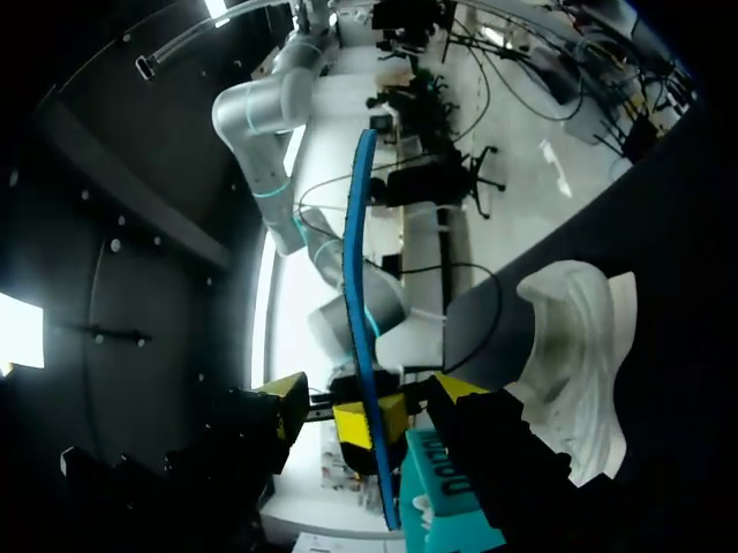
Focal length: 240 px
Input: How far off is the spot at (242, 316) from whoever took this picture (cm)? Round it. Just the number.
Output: 289
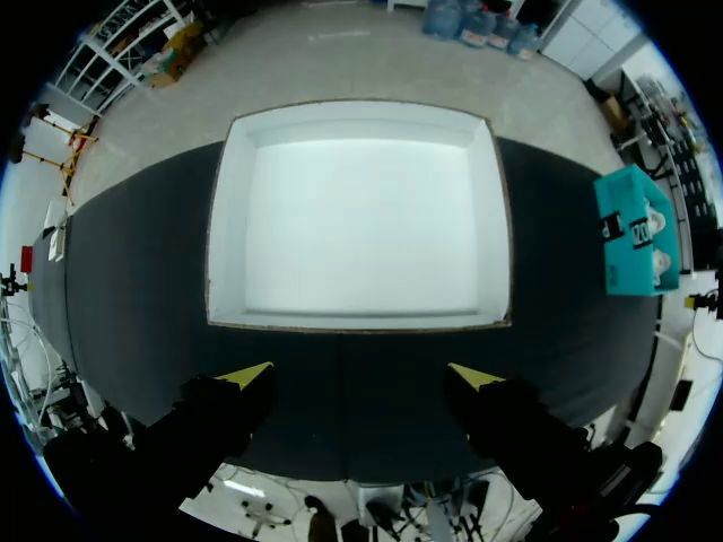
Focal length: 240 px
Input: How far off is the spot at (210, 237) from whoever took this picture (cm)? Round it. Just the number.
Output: 25
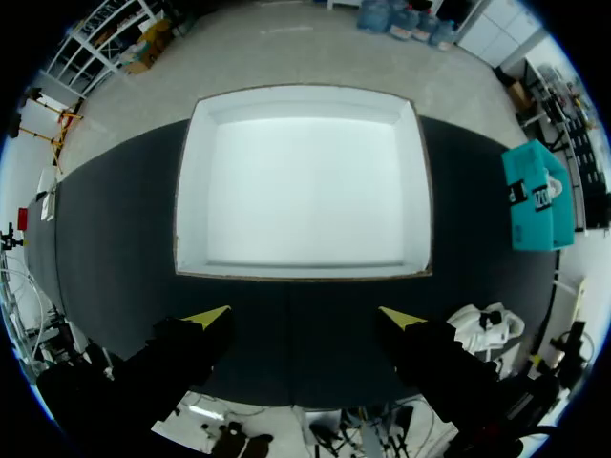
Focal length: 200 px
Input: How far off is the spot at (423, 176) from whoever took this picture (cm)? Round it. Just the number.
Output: 26
